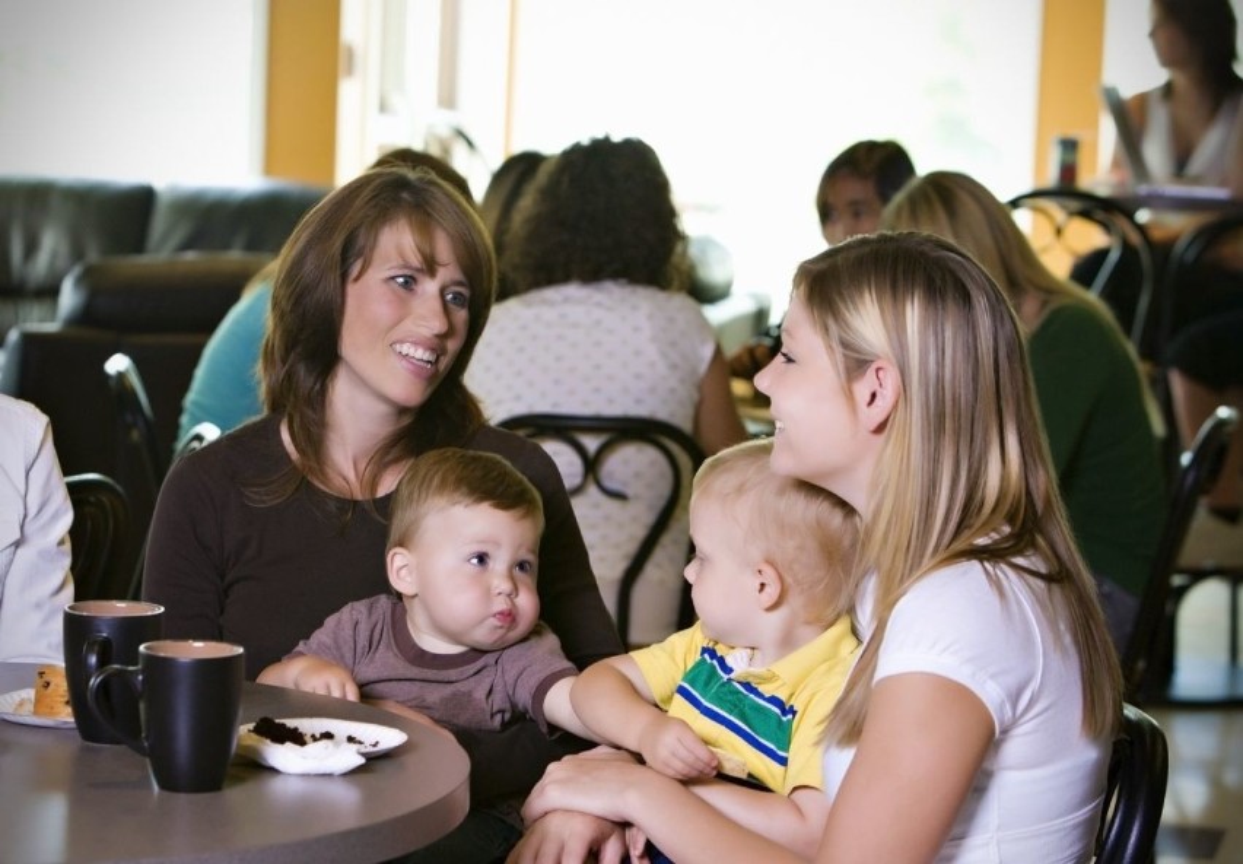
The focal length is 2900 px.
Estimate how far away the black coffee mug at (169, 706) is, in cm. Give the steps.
Endpoints: (87, 696), (241, 696)
Actual size ≈ 11.6 cm
Size in pixels = 241 - 87 = 154 px
Depth = focal length × actual size / size in pixels = 2900 × 11.6 / 154 = 218.4 cm
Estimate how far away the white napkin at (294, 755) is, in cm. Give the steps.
Endpoints: (236, 748), (366, 761)
Actual size ≈ 10.1 cm
Size in pixels = √((366 - 236)² + (761 - 748)²) = 131 px
Depth = focal length × actual size / size in pixels = 2900 × 10.1 / 131 = 223.6 cm
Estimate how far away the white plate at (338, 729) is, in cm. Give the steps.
Endpoints: (240, 727), (405, 743)
Actual size ≈ 13.3 cm
Size in pixels = √((405 - 240)² + (743 - 727)²) = 166 px
Depth = focal length × actual size / size in pixels = 2900 × 13.3 / 166 = 232.3 cm
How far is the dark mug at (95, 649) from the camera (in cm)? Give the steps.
Endpoints: (113, 600), (113, 745)
Actual size ≈ 11.4 cm
Size in pixels = 745 - 600 = 145 px
Depth = focal length × actual size / size in pixels = 2900 × 11.4 / 145 = 228.0 cm
